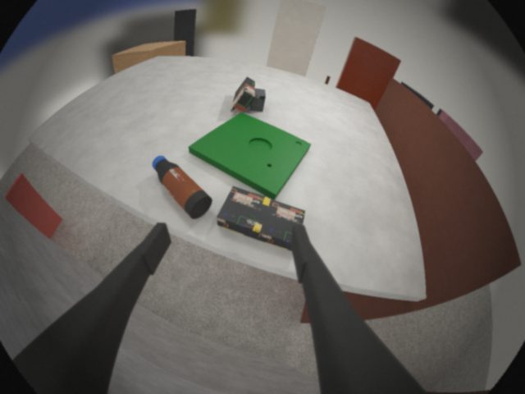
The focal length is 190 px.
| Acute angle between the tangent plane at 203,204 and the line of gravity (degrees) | 0 deg |
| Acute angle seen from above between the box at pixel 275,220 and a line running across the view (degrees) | 16 deg |
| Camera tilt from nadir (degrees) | 38 deg |
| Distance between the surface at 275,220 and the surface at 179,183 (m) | 0.154 m |
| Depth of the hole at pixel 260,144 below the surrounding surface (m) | 0.006 m |
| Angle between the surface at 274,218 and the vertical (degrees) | 90 deg |
